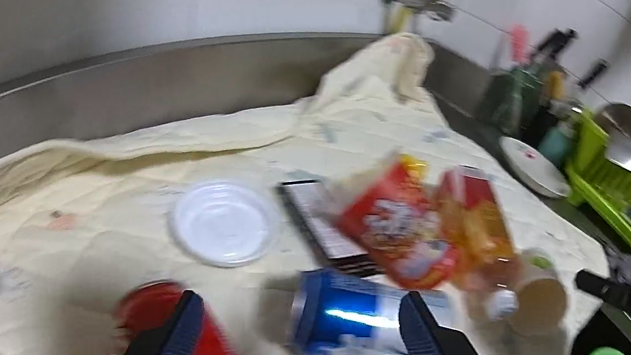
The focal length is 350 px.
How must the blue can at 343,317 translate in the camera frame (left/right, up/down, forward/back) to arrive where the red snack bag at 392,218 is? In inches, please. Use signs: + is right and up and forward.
[1.9, 2.3, 2.6]
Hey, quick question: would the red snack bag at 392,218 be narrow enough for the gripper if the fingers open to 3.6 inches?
yes
